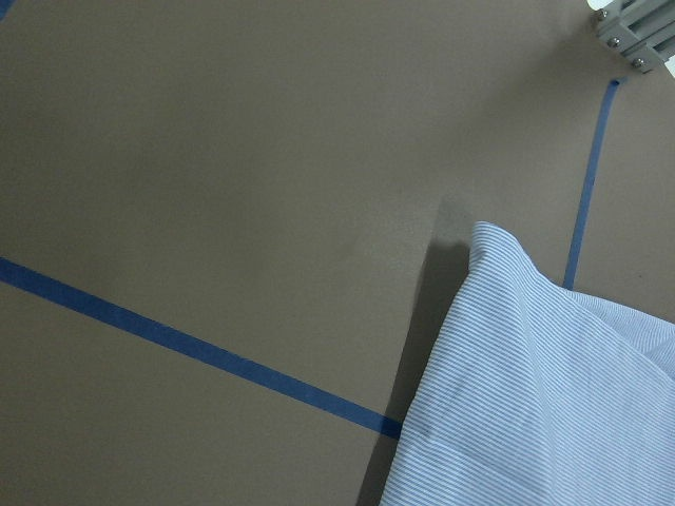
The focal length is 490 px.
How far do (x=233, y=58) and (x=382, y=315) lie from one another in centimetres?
17.8

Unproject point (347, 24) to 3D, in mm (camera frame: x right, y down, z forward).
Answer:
(6, -156, 330)

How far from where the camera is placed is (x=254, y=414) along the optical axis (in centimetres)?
26.0

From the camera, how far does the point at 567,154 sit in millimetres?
391

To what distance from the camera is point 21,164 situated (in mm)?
236

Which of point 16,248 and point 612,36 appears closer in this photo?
point 16,248

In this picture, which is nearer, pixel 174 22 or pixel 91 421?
pixel 91 421

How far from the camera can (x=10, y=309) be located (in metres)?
0.225

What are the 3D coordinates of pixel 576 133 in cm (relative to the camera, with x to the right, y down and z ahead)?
(19.5, -10.0, 40.0)

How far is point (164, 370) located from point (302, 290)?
0.084 meters

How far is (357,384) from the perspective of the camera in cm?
28.6

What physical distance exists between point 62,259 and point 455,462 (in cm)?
23.7

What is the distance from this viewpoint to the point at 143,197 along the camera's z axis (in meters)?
0.256

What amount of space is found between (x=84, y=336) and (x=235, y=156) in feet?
0.404

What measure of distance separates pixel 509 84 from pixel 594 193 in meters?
0.111

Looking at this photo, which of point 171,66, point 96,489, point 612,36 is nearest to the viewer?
point 96,489

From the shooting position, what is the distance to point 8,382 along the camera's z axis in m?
0.220

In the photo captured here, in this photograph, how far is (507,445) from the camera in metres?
0.296

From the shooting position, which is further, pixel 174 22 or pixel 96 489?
pixel 174 22

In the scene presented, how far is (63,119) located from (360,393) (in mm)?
216

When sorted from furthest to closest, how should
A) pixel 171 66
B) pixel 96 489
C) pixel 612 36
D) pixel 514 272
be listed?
1. pixel 612 36
2. pixel 514 272
3. pixel 171 66
4. pixel 96 489

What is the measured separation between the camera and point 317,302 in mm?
284

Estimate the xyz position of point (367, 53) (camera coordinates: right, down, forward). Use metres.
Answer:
(0.020, -0.137, 0.332)
